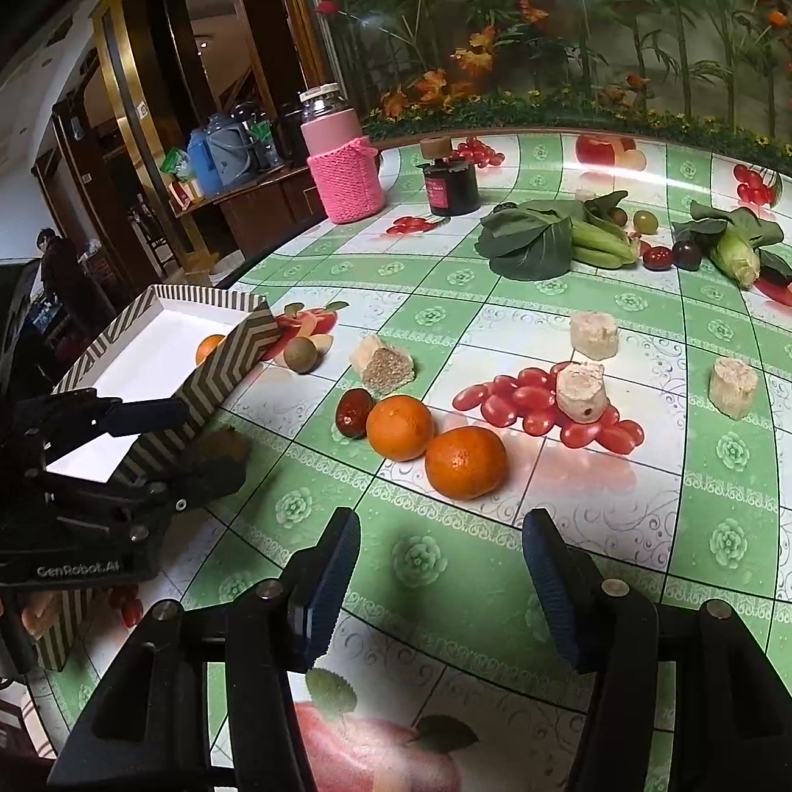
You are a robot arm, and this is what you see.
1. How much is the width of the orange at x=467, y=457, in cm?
about 3.2 centimeters
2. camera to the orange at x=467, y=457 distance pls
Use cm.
about 13.8 centimeters
